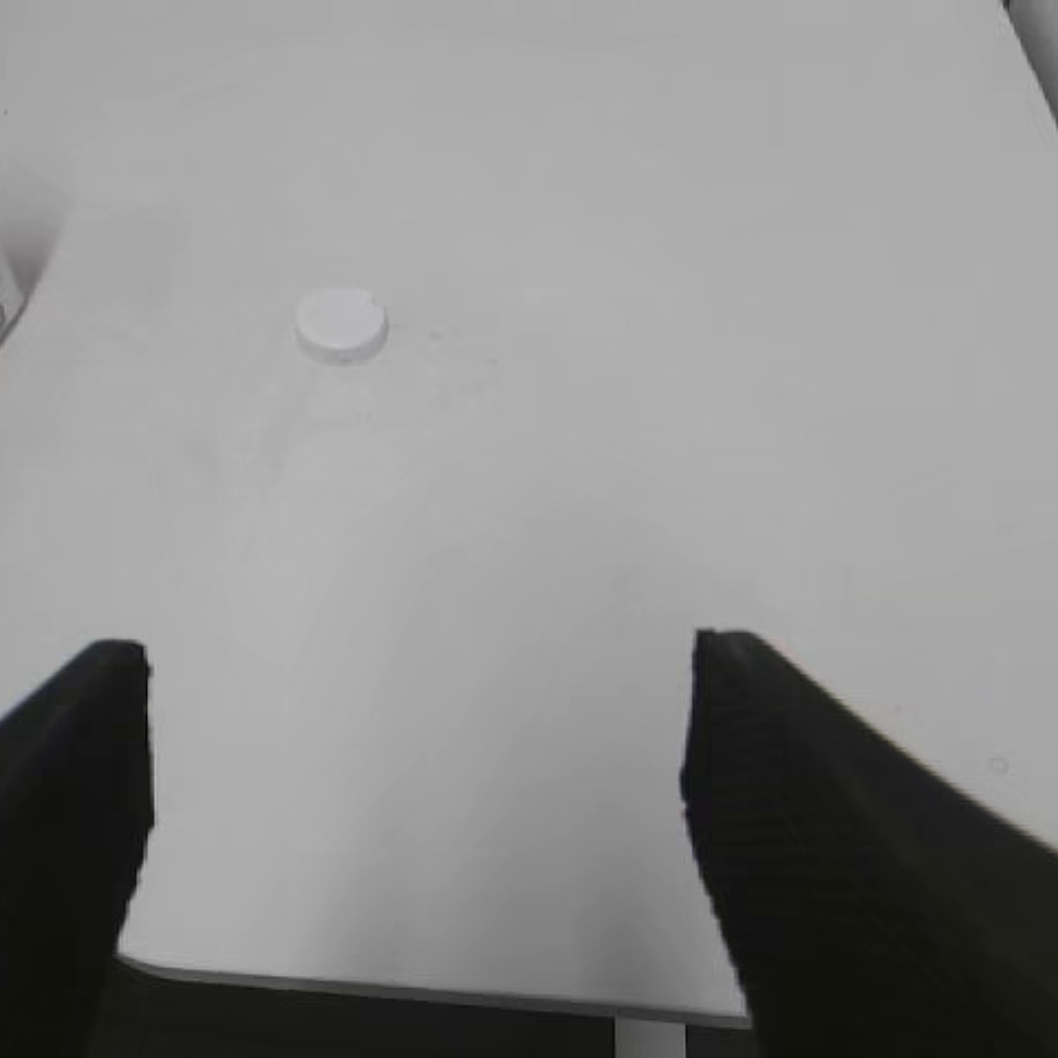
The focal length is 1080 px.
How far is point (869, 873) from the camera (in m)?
0.080
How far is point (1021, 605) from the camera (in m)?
0.408
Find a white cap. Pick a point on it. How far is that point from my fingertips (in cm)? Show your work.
Where the fingertips would meet: at (424, 715), depth ≈ 12.1 cm
White cap: at (344, 329), depth ≈ 47.2 cm
Ahead = object depth − fingertip depth = 47.2 − 12.1 = 35.1 cm
Right of the fingertips ≈ -3.8 cm
Down from the fingertips ≈ -9.5 cm
Total distance = √(ahead² + right² + down²) = √(35.1² + (-3.8)² + (-9.5)²) = 36.6 cm
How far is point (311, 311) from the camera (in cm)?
47.7
